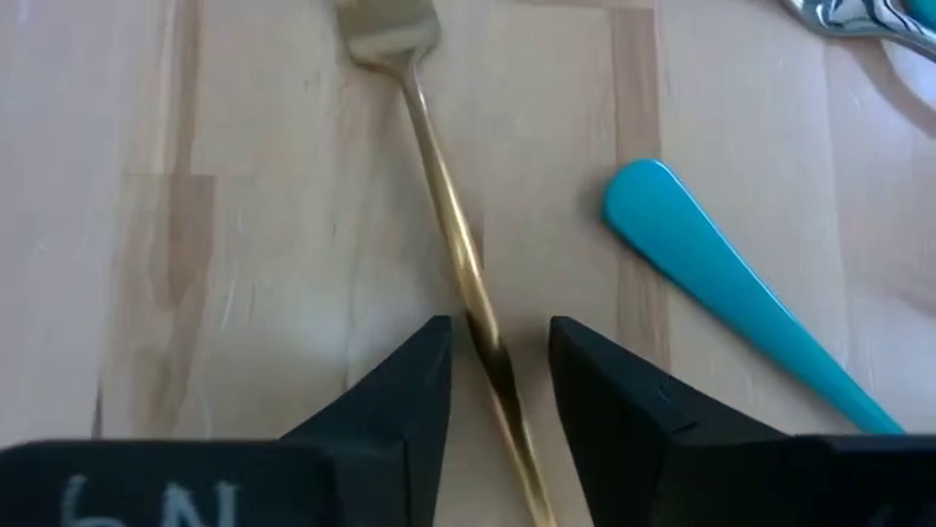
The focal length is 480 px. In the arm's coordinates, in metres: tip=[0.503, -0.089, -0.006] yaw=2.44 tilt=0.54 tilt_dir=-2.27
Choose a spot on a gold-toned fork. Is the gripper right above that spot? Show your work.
Gold-toned fork: pixel (438, 191)
Spot straight below the gripper: (511, 344)
Gap right in the picture ≈ -0.016 m
Gap up in the picture ≈ 0.032 m
Picture right, in the arm's axes = (cos(yaw), sin(yaw)) = (cos(2.44), sin(2.44)) = (-0.764, 0.645)
Picture up, in the arm's axes = (-sin(yaw), cos(yaw)) = (-0.645, -0.764)
Move = gap right * picture right + gap up * picture up = -0.016 * (-0.764, 0.645) + 0.032 * (-0.645, -0.764) = (-0.008, -0.035) m
Goal = tip + move = (0.503, -0.089) + (-0.008, -0.035) = (0.495, -0.124) m
Length of the move = sqrt((-0.008)^2 + (-0.035)^2) = 0.036 m
Lined up (within 0.02 m)? 0.036 >= 0.02, so no
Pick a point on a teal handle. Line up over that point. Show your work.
Teal handle: pixel (733, 293)
Spot straight below the gripper: (511, 344)
Gap right in the picture ≈ 0.046 m
Gap up in the picture ≈ 0.011 m
Picture right, in the arm's axes = (cos(yaw), sin(yaw)) = (cos(2.44), sin(2.44)) = (-0.764, 0.645)
Picture up, in the arm's axes = (-sin(yaw), cos(yaw)) = (-0.645, -0.764)
Move = gap right * picture right + gap up * picture up = 0.046 * (-0.764, 0.645) + 0.011 * (-0.645, -0.764) = (-0.042, 0.021) m
Goal = tip + move = (0.503, -0.089) + (-0.042, 0.021) = (0.461, -0.068) m
Length of the move = sqrt((-0.042)^2 + 0.021^2) = 0.047 m
Lined up before moving (within 0.02 m)? 0.047 >= 0.02, so no
